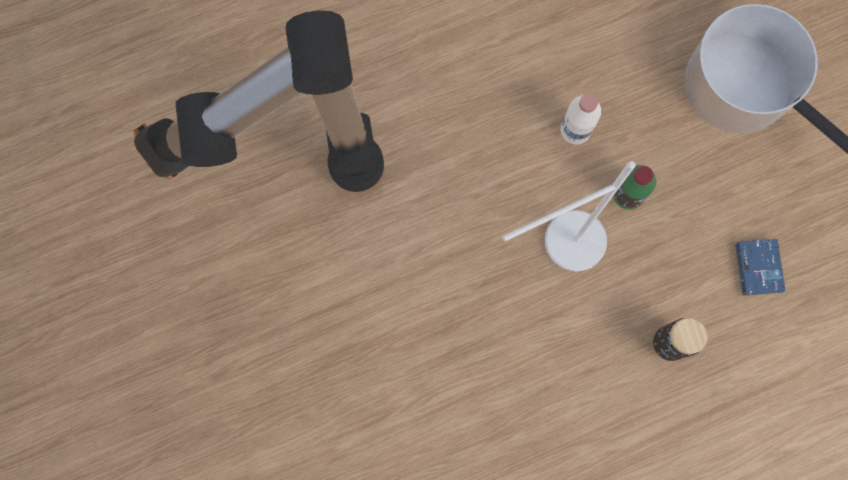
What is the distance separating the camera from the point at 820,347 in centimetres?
164.0

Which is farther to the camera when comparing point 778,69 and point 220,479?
point 778,69

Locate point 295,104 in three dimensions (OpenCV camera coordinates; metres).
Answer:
(-0.234, -0.247, 1.735)

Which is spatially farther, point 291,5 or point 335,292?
point 291,5

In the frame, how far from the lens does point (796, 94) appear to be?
66.27 inches

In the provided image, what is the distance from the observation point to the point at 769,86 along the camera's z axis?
1734 mm

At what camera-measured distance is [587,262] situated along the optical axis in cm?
165.8

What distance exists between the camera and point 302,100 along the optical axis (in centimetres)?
173.7

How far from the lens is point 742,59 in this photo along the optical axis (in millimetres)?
1745

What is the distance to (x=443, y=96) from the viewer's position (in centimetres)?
173.7

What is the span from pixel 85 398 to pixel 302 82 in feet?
2.528

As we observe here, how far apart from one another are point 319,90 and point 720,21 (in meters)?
0.816

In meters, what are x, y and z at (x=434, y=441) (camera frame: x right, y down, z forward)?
(0.018, 0.341, 1.610)

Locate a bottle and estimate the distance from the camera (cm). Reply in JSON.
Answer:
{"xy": [635, 188], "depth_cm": 159.4}

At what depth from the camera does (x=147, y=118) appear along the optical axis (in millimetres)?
1731

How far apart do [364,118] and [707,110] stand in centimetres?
61.3

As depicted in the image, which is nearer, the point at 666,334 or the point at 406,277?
the point at 666,334

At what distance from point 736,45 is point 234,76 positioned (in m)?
0.925
